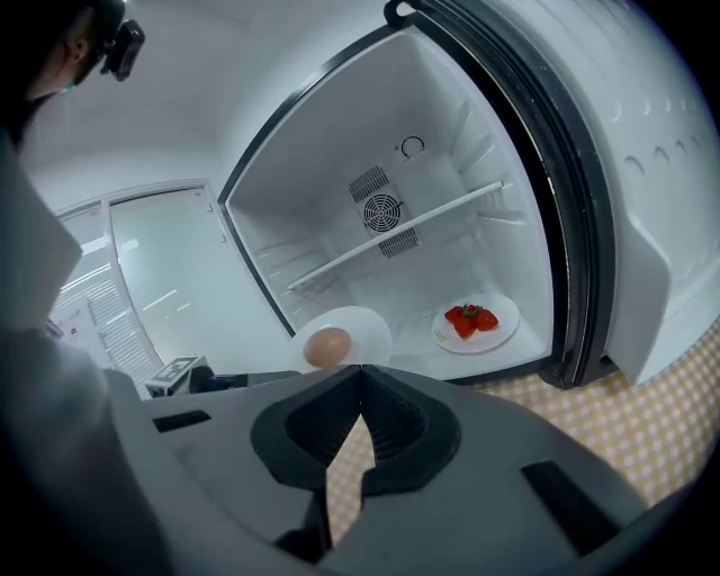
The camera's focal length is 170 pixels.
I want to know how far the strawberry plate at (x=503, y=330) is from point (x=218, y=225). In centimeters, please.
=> 194.7 cm
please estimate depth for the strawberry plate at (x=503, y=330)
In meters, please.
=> 0.205 m
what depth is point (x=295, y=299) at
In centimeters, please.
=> 31.4 cm
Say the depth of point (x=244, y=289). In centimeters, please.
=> 133.8 cm
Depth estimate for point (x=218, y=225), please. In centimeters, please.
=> 125.5 cm
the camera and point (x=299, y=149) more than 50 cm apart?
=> no
